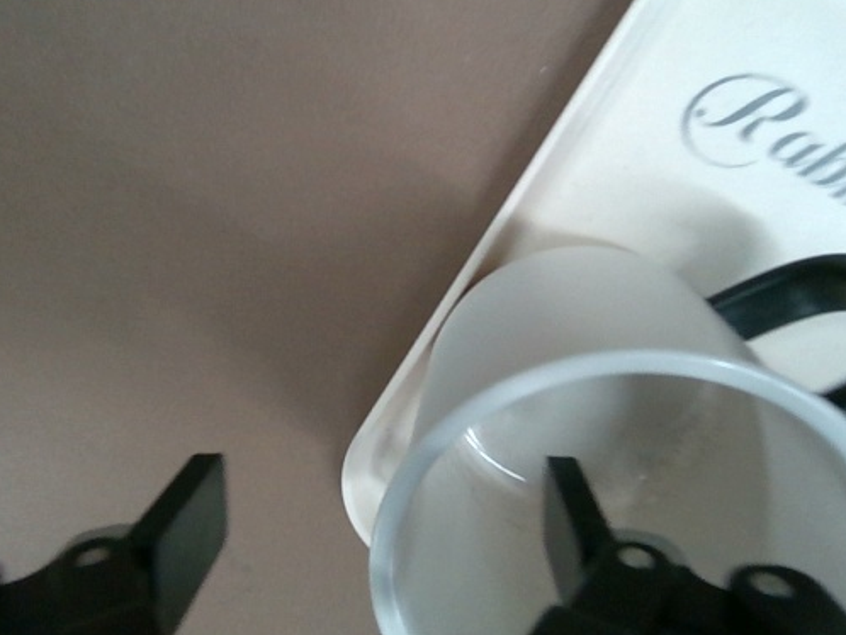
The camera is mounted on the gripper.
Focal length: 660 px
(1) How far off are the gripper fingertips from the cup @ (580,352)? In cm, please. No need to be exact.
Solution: 8 cm in a straight line.
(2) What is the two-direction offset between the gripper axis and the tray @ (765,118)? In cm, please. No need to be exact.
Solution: Shift 10 cm to the right and 10 cm up.
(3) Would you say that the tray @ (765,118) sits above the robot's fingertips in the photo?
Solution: Yes.
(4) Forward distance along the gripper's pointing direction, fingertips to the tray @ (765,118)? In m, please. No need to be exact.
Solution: Something like 0.02 m.
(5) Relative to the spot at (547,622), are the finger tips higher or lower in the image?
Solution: The finger tips are higher in the image.
